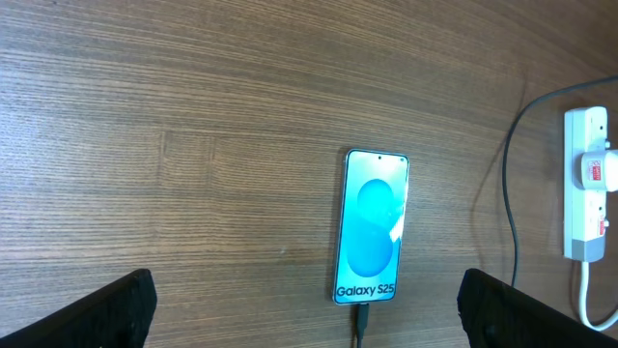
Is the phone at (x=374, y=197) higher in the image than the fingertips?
yes
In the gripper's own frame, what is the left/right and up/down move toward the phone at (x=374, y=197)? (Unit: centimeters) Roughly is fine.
6 to the right / 8 down
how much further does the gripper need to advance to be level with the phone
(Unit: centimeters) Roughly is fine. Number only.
19
